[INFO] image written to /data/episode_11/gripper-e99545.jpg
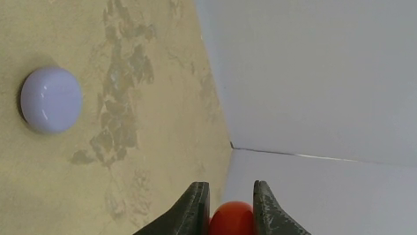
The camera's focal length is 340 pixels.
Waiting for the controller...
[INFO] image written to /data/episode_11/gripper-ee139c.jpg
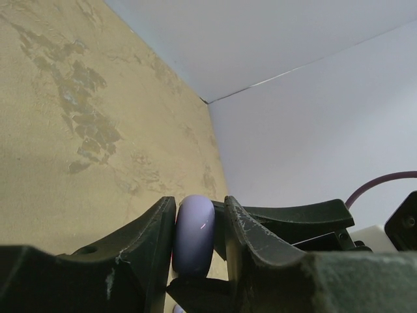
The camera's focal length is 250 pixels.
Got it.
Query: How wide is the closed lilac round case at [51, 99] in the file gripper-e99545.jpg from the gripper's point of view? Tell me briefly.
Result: Best guess: 4.5 cm.
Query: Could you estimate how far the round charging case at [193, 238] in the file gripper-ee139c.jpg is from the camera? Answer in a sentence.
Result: The depth is 12.1 cm.
